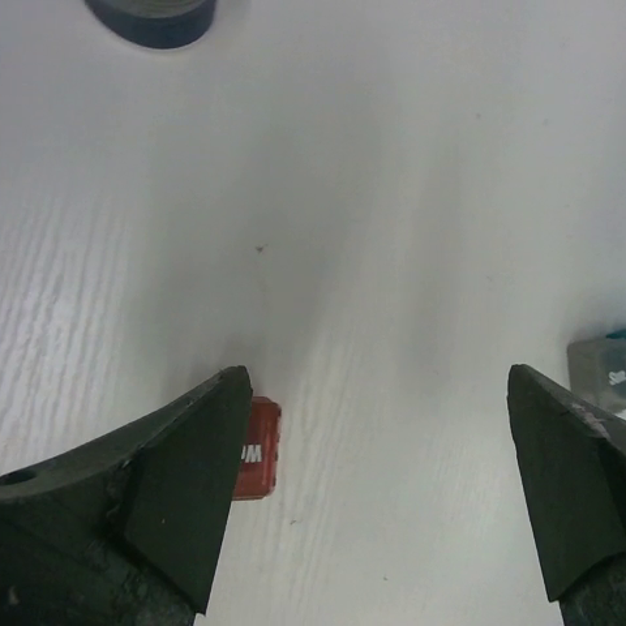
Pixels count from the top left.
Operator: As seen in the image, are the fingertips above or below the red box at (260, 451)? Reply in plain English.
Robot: In the image, the fingertips are above the red box at (260, 451).
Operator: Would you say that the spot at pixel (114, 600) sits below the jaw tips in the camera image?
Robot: Yes.
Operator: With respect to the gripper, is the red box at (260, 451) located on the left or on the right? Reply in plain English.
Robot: With respect to the fingers, the red box at (260, 451) is located on the left.
